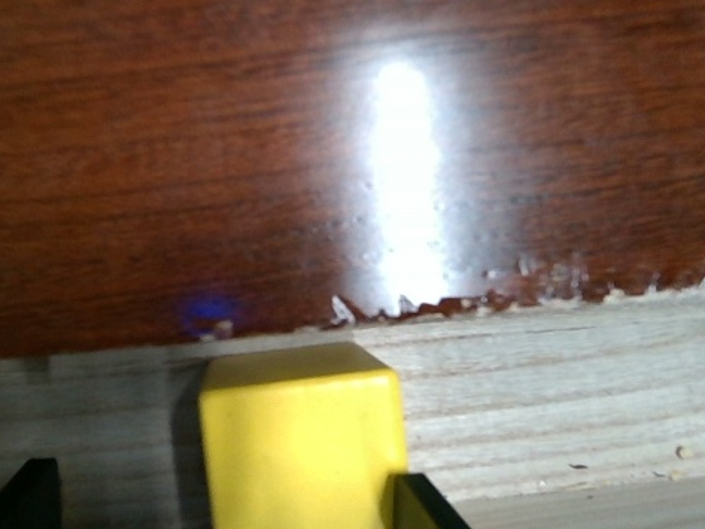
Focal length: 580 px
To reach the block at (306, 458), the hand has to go right.
